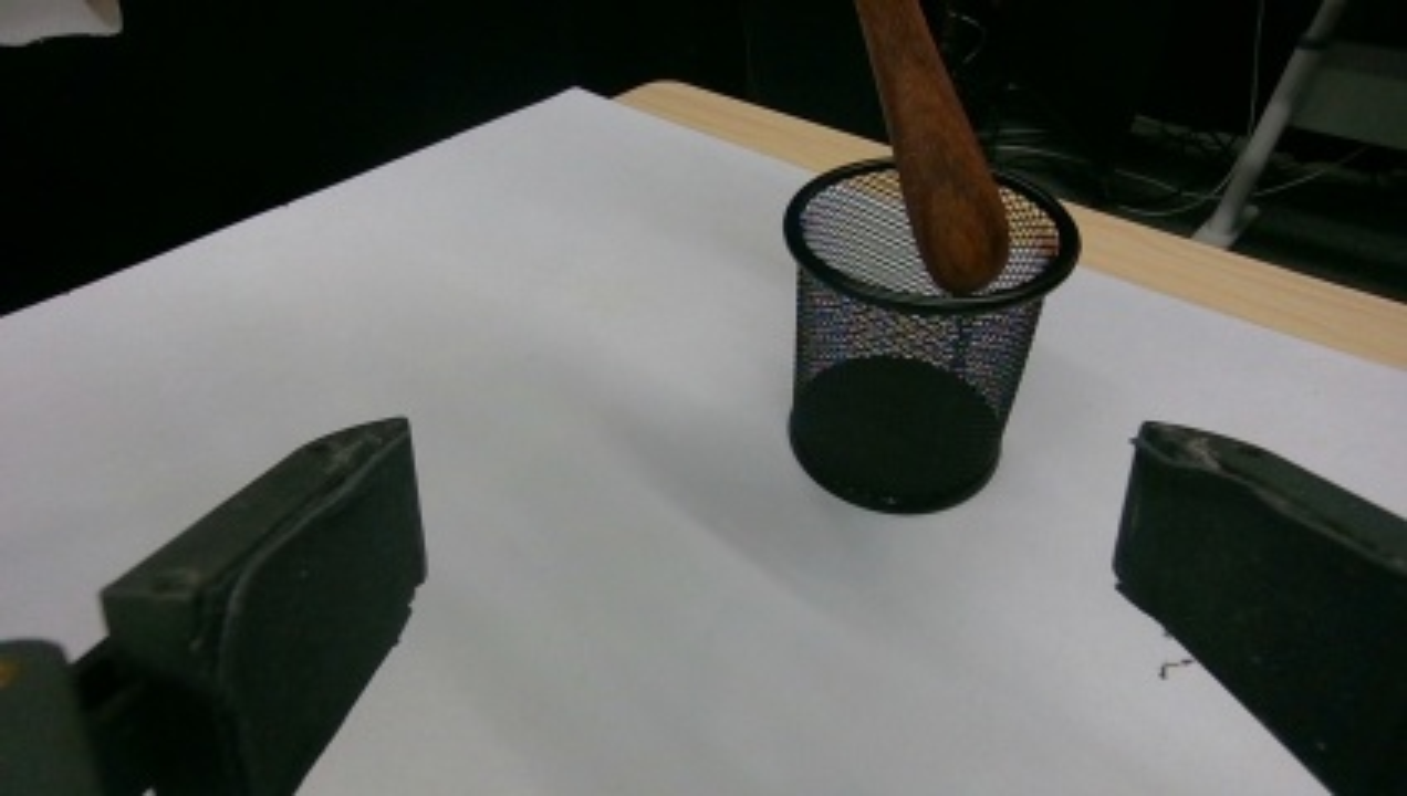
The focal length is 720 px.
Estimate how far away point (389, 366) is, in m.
0.345
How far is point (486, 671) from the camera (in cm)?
23.0
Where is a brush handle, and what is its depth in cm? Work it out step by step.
Pixel: (944, 174)
Opposite edges: (897, 151), (970, 131)
Span in the image = √((970 − 897)² + (151 − 131)²) = 76 px
Actual span ≈ 2.0 cm
Distance = focal length × actual span ÷ span in the image = 720 × 2.0 ÷ 76 = 18.9 cm
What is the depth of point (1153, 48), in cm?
132.4
